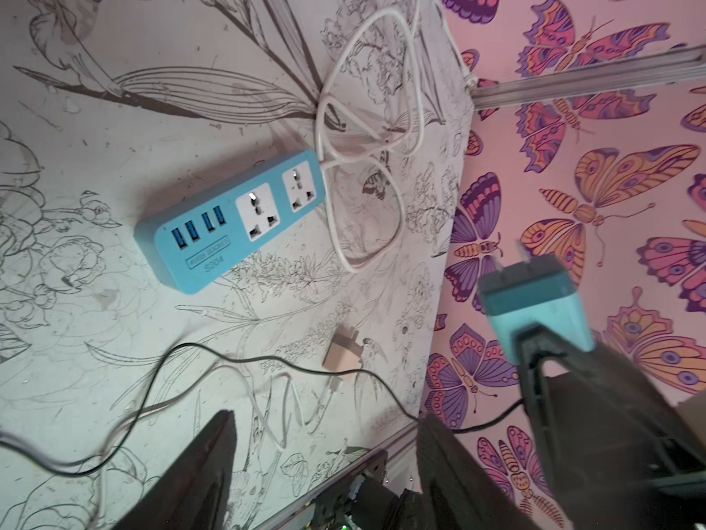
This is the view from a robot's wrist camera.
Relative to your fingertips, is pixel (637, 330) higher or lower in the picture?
higher
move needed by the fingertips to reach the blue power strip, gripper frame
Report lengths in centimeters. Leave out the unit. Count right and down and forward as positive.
-8.4, -1.1, +12.3
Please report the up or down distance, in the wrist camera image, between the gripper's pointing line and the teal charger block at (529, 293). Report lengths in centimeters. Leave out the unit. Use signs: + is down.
-0.8
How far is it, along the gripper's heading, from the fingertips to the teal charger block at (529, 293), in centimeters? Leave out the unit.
6.2
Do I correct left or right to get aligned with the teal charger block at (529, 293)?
right
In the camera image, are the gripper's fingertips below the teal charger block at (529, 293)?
yes
